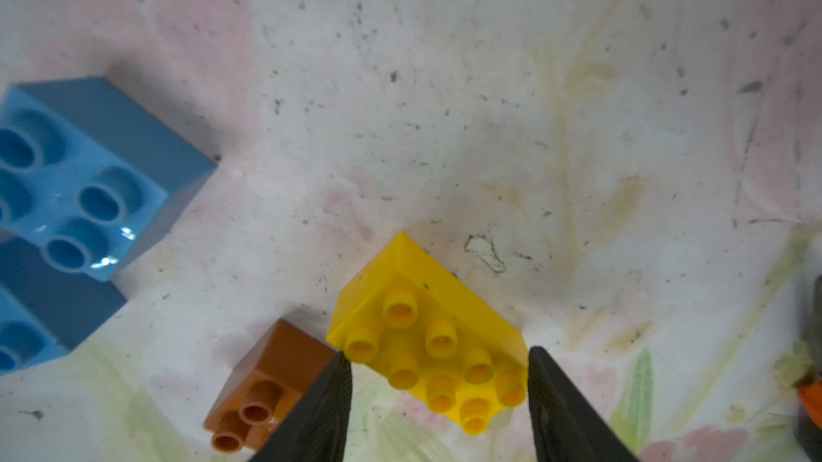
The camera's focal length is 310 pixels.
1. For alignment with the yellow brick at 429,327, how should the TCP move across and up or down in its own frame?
Left by 0.2 cm, up by 1.6 cm
